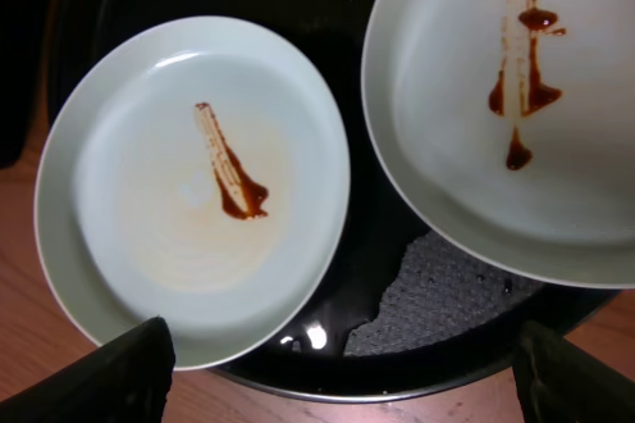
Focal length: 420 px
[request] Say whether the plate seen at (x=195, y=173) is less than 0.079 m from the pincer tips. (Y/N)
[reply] N
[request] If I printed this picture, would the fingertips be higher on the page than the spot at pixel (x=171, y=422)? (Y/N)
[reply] Y.
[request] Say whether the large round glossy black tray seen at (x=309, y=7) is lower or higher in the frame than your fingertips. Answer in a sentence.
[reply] In the frame, the large round glossy black tray seen at (x=309, y=7) appears higher than the fingertips.
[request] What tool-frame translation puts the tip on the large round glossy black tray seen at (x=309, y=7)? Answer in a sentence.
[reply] The arm brings its fingertips to the large round glossy black tray seen at (x=309, y=7) by translating the gripper 0.017 m left, 0.075 m up and 0.180 m forward.
